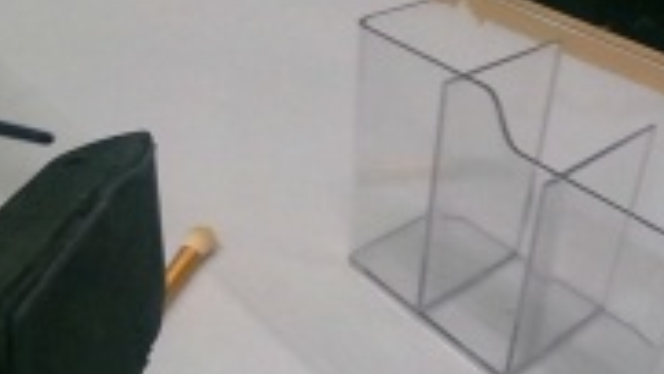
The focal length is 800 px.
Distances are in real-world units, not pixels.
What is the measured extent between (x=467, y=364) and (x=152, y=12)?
336 millimetres

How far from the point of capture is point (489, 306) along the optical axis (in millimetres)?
260

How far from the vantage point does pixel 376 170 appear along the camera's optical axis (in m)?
0.284

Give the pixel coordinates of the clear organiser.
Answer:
[544,207]

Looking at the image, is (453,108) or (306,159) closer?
(453,108)

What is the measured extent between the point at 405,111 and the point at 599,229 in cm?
7.8

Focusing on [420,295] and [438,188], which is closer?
[438,188]

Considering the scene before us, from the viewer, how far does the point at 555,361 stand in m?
0.245

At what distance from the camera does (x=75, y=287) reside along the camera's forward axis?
0.074 metres

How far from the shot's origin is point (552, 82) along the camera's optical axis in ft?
0.906

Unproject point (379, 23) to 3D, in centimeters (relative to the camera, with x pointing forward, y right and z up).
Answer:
(26.9, 1.7, 5.6)

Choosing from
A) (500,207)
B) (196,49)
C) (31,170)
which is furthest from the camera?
(196,49)

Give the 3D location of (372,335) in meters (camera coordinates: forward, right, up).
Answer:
(0.289, 0.015, -0.052)

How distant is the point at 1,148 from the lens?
379mm

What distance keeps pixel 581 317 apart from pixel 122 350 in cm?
17.2

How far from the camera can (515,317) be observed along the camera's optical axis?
251 millimetres

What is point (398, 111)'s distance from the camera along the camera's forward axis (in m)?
0.263

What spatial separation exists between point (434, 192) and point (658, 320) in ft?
0.260
